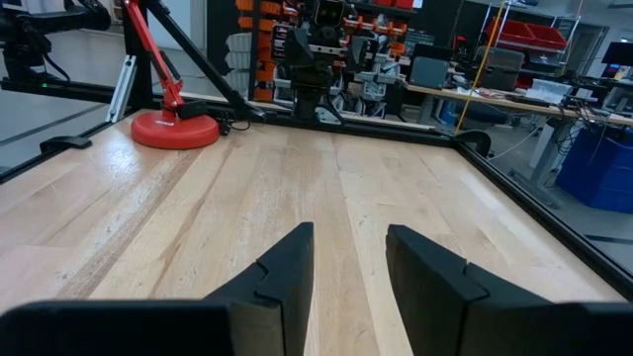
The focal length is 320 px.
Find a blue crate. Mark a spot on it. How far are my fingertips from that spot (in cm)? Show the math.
Where the fingertips would meet: at (349, 236), depth ~ 10.9 cm
Blue crate: at (596, 181), depth ~ 270.1 cm
Forward = object depth - fingertip depth = 270.1 - 10.9 = 259.2 cm
Right of the fingertips ~ 235.7 cm
Down from the fingertips ~ -2.2 cm
Straight-line distance = sqrt(forward**2 + right**2 + down**2) = sqrt(259.2**2 + 235.7**2 + (-2.2)**2) = 350.3 cm
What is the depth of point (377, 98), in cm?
234.3
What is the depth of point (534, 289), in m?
0.347
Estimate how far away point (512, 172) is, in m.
3.163
